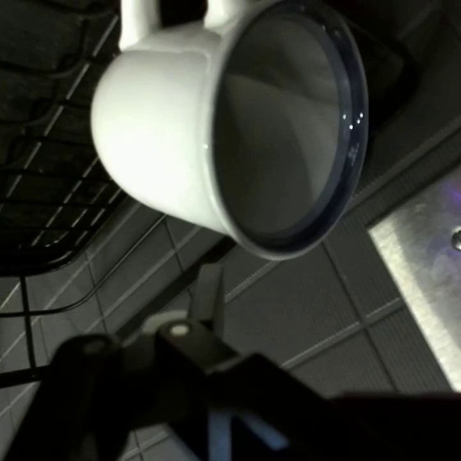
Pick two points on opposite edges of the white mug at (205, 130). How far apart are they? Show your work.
Actual size ≈ 11.4 cm
Edge pixels: (91, 130), (368, 130)
Size in the image = 368 - 91 = 277 px
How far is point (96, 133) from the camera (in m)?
0.192
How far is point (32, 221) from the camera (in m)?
0.303
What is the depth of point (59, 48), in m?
0.197
